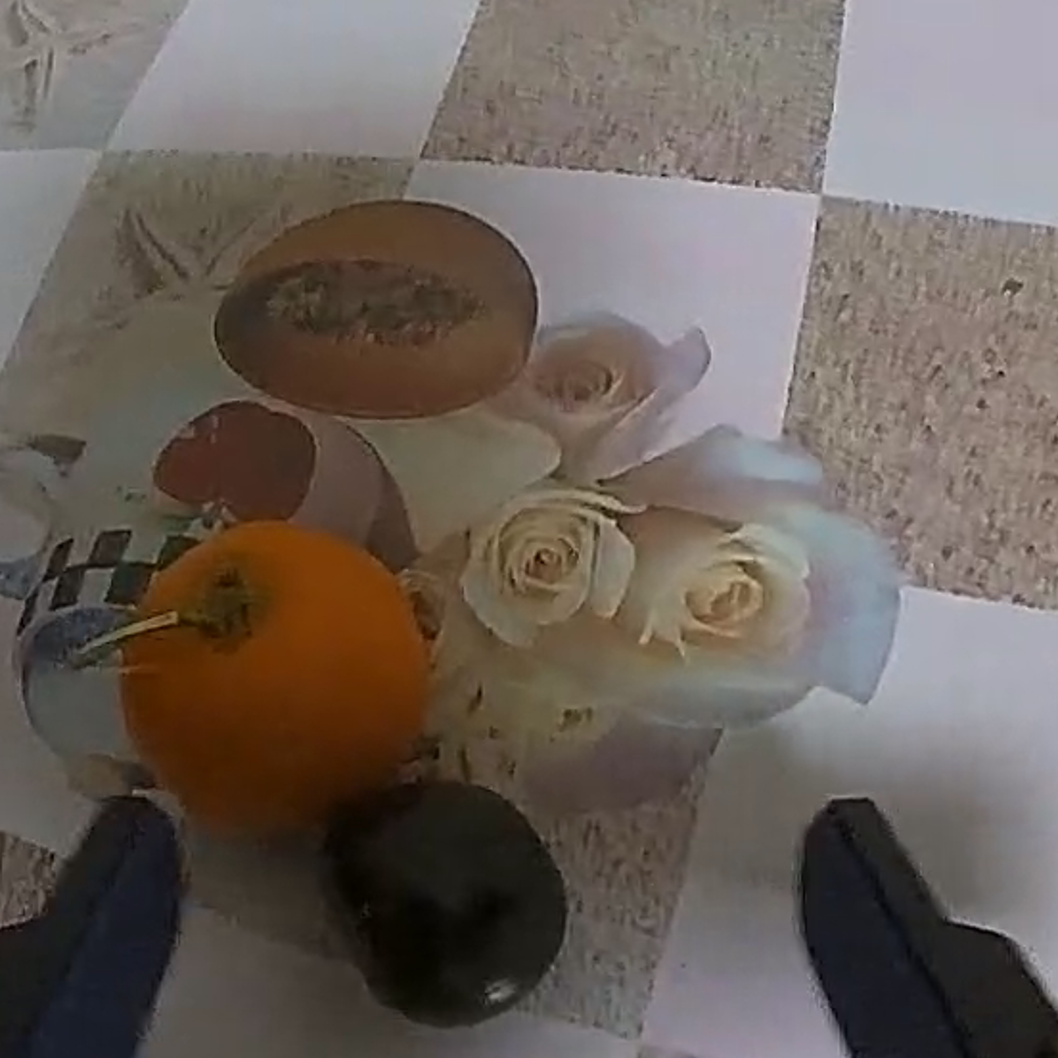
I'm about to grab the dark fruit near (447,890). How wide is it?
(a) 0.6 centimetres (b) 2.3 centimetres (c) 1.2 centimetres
b
